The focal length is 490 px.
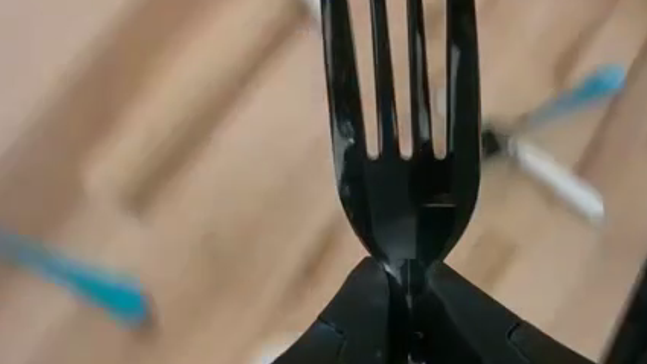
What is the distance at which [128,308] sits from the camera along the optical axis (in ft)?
0.921

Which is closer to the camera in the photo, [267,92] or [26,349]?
[26,349]

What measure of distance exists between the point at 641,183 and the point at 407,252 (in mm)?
379

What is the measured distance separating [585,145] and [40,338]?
1.266 feet

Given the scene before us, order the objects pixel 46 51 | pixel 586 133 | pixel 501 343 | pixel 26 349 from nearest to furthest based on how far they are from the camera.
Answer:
pixel 501 343 → pixel 26 349 → pixel 46 51 → pixel 586 133

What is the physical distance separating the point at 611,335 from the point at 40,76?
0.420 metres

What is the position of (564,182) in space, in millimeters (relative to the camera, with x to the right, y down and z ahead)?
(181, 0, 357)

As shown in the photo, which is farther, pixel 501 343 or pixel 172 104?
pixel 172 104

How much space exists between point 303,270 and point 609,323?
242 mm

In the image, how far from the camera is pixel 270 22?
0.323 meters

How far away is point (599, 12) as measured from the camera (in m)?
0.391

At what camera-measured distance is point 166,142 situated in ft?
0.977

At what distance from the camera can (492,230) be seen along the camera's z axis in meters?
0.342

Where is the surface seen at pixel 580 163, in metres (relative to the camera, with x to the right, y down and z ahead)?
(0.200, -0.014, 0.368)

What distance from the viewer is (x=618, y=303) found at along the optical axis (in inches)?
14.18

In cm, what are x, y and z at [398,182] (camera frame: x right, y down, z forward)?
(1.4, 0.0, 9.0)

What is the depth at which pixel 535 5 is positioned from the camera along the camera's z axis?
376 millimetres

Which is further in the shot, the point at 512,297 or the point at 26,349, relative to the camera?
the point at 512,297

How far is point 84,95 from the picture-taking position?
0.290 meters

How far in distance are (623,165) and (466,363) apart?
38.5cm

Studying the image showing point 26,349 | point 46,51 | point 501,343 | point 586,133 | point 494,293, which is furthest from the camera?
point 586,133

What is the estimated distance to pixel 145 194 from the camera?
29.1 centimetres

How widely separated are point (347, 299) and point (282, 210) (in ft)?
0.752
